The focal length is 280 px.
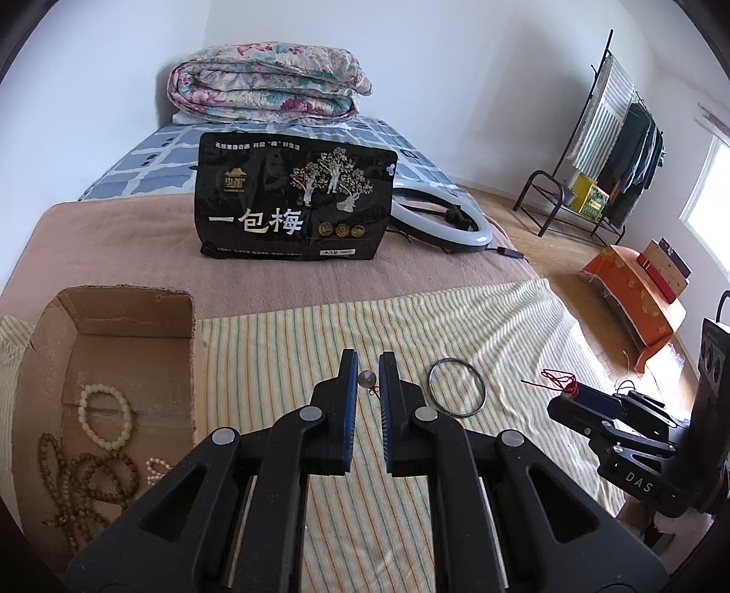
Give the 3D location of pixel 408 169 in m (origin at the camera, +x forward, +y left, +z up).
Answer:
(0.773, -0.124, 0.347)

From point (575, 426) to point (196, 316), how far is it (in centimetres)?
33.7

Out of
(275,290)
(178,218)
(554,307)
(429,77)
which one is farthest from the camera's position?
(429,77)

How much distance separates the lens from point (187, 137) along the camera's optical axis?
0.634 m

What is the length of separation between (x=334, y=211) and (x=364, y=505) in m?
0.301

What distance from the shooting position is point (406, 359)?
276 mm

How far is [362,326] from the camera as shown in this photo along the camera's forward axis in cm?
29.3

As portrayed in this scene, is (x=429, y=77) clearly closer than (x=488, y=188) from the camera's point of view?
Yes

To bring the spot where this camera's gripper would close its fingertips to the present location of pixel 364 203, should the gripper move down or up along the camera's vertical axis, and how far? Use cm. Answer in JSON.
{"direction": "up", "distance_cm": 13.5}

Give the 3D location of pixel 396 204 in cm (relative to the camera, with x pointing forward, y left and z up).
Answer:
(44.6, -4.9, 13.6)

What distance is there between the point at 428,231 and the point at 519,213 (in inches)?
69.59

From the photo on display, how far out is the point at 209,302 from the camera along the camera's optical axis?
0.263 metres

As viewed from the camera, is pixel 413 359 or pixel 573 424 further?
pixel 413 359

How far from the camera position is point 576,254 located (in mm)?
1642

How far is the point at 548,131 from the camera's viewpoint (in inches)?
61.42

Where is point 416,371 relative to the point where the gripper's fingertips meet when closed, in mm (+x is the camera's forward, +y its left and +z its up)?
(139, -50, -48)

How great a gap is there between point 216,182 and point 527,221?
1986 mm

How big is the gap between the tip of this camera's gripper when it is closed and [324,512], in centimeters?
13.6

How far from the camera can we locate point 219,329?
0.803 ft

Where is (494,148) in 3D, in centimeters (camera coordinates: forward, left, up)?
(164.0, -89.3, 97.2)

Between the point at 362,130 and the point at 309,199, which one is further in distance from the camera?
the point at 362,130

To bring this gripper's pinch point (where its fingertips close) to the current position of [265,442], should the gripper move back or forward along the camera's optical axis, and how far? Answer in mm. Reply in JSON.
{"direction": "back", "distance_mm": 62}

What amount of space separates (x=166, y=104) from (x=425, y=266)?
106.6 centimetres

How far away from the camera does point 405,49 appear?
1081 millimetres

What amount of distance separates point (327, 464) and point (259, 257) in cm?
30.6

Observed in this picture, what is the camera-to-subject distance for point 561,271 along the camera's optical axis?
52.08 inches

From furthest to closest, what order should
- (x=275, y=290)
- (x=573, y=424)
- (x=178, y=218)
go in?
(x=178, y=218)
(x=275, y=290)
(x=573, y=424)
